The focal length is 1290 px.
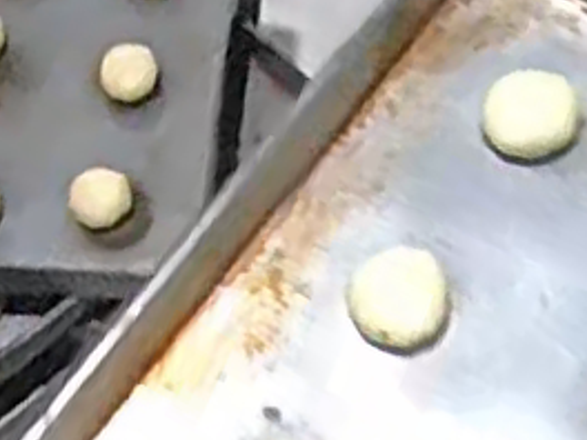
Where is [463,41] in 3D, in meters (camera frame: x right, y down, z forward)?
(0.099, -0.103, 0.751)

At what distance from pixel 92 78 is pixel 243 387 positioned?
0.64 m

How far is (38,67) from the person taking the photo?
1.24 m

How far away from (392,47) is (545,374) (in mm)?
214

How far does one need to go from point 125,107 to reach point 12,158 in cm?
11.3

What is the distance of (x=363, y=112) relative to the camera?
2.408ft

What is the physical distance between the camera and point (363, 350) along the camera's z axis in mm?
668

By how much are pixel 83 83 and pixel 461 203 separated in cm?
62.0

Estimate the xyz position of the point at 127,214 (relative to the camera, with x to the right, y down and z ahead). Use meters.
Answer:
(-0.144, -0.004, 1.153)

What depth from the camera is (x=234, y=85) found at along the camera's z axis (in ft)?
4.03

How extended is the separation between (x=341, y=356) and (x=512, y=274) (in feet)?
0.34

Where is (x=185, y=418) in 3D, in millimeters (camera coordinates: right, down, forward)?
(-54, 101, 659)

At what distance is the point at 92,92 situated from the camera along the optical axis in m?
1.24

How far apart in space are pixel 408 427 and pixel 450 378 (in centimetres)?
3.4

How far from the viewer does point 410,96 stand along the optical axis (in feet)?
2.41

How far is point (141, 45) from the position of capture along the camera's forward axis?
4.081 ft

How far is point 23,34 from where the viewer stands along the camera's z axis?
1.25m

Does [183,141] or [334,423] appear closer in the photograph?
[334,423]

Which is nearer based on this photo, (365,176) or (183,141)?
(365,176)

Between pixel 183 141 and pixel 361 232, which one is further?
pixel 183 141

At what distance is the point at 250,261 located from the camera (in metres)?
0.70
